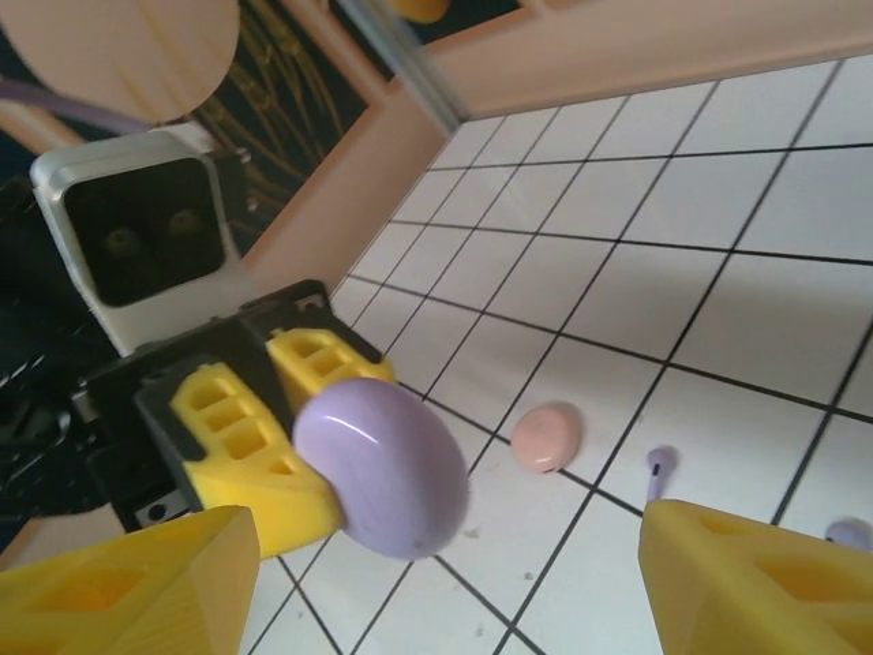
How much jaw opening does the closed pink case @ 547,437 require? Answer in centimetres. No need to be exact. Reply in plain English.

The closed pink case @ 547,437 has a width of 5 cm.

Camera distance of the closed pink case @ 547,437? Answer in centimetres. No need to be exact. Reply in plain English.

The closed pink case @ 547,437 sits 38 cm from the camera.

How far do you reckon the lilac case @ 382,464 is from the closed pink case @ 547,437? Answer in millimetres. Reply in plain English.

Straight-line distance, the lilac case @ 382,464 to the closed pink case @ 547,437: 275 mm.

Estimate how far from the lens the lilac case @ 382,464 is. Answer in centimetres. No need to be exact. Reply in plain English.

Relative to the camera, the lilac case @ 382,464 sits at a depth of 12 cm.

